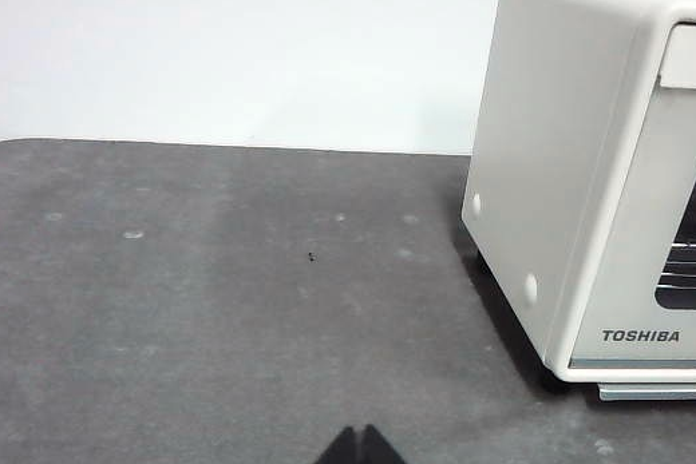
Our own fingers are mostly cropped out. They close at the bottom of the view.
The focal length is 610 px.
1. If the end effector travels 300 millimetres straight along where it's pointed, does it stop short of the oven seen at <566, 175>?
Nope.
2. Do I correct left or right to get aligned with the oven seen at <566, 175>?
For the oven seen at <566, 175>, it's right.
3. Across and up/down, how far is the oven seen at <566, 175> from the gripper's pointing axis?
You'd move 101 millimetres to the right and 21 millimetres up.
